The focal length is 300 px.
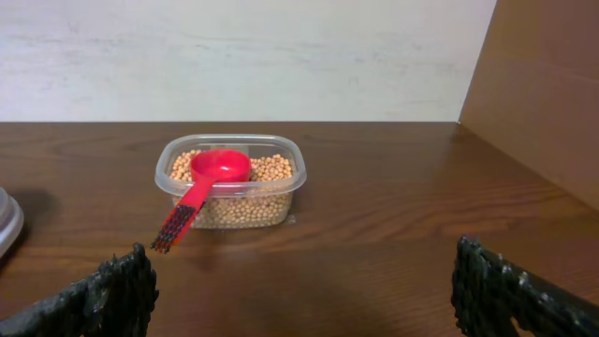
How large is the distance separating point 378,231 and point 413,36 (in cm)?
42.3

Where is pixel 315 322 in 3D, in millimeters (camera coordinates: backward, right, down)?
(-255, 16, 131)

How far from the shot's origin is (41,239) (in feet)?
1.022

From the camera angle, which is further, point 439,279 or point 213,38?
point 213,38

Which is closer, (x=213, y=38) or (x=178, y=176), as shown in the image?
(x=178, y=176)

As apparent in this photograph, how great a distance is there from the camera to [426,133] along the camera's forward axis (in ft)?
2.051

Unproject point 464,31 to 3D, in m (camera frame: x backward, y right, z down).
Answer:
(-0.605, 0.338, -0.272)

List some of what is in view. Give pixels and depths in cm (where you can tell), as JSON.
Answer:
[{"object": "red scoop", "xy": [213, 170]}, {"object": "brown cardboard panel", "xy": [547, 85], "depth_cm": 49.9}, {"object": "clear plastic tub", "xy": [239, 210]}]

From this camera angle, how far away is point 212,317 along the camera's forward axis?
0.831 feet

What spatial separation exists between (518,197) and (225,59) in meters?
0.521

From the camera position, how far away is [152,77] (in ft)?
1.741

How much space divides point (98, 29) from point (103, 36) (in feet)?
0.035

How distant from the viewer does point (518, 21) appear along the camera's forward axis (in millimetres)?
545

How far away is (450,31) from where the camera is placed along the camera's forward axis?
599 millimetres

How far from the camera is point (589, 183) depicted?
1.457 ft

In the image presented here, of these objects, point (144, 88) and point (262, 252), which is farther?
point (144, 88)

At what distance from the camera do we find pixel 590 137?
0.442 meters

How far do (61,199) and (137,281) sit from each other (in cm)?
36.9
